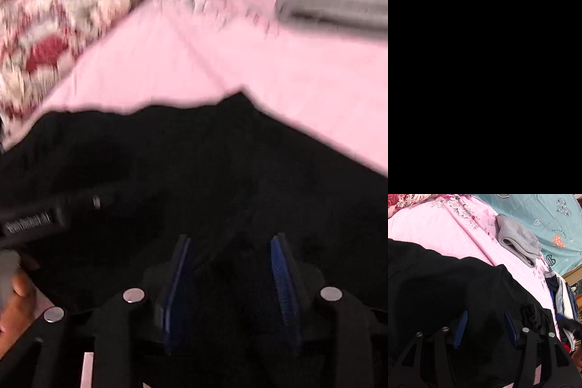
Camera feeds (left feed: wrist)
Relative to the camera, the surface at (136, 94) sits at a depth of 328 mm.
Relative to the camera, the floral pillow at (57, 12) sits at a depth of 366 mm.
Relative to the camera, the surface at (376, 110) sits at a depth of 206 mm.
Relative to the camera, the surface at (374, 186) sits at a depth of 170 mm.
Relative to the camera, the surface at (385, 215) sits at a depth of 159 mm.
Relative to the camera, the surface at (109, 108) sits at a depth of 332 mm.
